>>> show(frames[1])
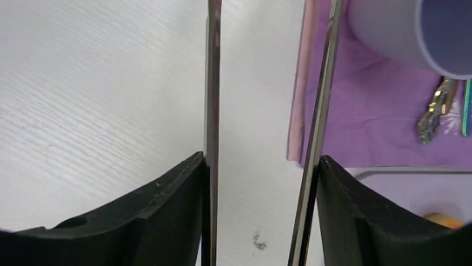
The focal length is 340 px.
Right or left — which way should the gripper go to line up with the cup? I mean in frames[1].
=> right
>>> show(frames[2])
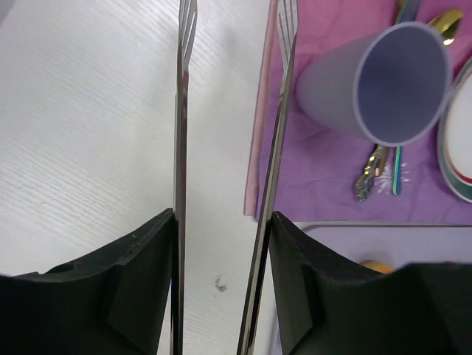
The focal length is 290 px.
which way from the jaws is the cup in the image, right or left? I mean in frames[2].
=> right
